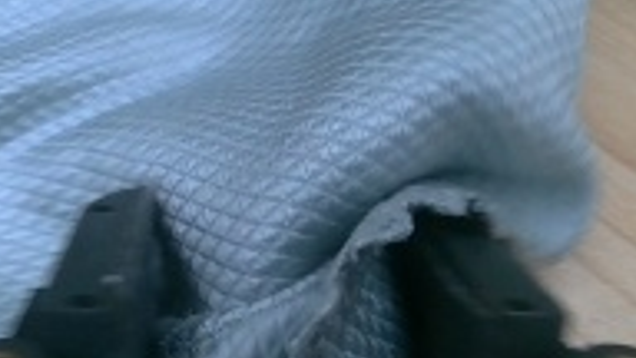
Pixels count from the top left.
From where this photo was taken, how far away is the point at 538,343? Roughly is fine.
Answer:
about 0.07 metres
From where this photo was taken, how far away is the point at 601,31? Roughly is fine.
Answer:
about 0.15 metres
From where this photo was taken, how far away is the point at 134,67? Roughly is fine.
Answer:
about 0.12 metres
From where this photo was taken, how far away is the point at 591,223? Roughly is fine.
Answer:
about 0.13 metres
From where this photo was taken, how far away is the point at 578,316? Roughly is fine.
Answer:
about 0.12 metres
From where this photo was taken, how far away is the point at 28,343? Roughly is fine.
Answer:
about 0.07 metres
